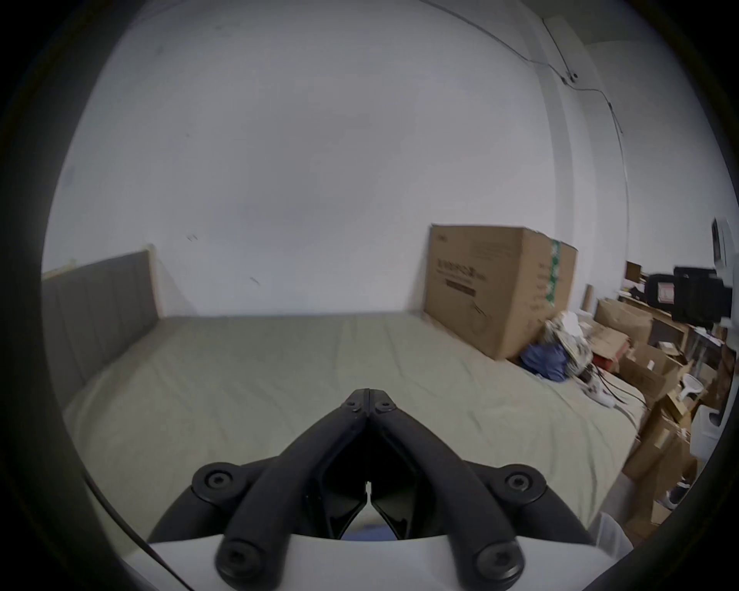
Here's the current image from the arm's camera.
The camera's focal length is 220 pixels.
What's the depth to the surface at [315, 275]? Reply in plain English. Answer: The depth at the surface at [315, 275] is 105.5 cm.
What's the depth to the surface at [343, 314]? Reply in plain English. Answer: The surface at [343, 314] is at a depth of 111.3 cm.
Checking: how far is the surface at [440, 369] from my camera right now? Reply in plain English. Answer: From the viewpoint of this photo, the surface at [440, 369] is 66.0 cm away.
